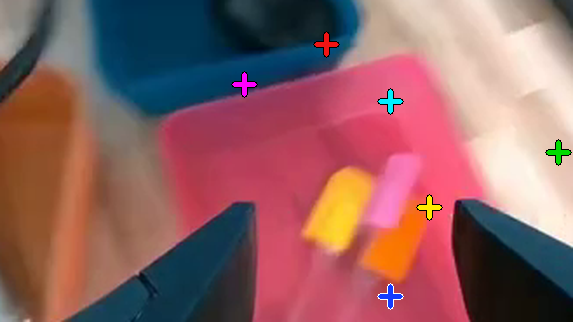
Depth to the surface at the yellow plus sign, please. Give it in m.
approximately 0.408 m
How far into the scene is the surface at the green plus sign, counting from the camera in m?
approximately 0.431 m
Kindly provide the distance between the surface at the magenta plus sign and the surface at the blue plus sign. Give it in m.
approximately 0.180 m
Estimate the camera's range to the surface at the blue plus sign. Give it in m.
approximately 0.392 m
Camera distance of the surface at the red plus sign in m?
approximately 0.386 m
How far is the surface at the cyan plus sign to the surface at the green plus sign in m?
approximately 0.139 m
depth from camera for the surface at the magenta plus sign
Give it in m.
approximately 0.406 m
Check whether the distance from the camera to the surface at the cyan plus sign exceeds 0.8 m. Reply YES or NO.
NO
